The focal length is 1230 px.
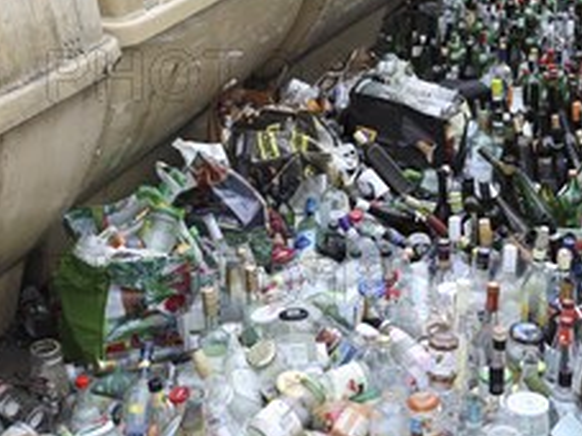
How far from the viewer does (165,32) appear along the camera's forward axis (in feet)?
14.4

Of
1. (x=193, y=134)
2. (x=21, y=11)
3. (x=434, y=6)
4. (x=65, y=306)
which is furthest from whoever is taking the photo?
(x=434, y=6)

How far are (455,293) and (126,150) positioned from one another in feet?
4.40

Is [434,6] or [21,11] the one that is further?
[434,6]

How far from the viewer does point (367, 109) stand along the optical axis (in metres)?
5.90

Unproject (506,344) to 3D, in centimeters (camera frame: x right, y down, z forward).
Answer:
(74, 43, 425)

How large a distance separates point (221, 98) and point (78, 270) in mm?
1703

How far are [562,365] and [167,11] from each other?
6.09 ft

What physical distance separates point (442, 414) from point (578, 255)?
4.01 ft

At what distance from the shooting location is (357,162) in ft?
17.9

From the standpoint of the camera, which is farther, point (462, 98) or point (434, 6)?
point (434, 6)

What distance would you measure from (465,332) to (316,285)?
1.92 feet

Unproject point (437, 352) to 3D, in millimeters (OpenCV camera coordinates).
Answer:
(495, 454, 4181)

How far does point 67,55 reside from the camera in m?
3.79

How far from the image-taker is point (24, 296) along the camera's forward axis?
462 cm

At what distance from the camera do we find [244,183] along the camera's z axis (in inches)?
193

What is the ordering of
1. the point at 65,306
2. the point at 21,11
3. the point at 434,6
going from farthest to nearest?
the point at 434,6 > the point at 65,306 > the point at 21,11

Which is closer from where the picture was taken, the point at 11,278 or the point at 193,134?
the point at 11,278

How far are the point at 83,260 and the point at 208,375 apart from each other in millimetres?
587

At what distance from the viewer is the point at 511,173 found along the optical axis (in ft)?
18.4

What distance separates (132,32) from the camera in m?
4.15

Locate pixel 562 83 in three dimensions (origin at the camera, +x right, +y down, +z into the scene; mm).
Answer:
(1474, -731, 6605)

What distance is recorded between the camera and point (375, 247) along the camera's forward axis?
494 cm
